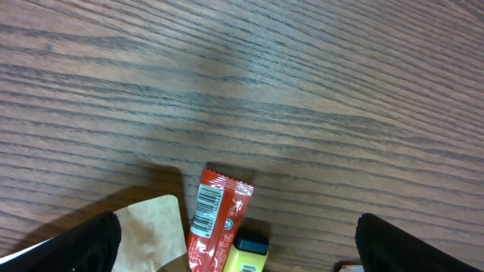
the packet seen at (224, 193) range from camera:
15.3 cm
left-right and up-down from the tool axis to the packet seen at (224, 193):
left: 1.0 cm / down: 2.5 cm
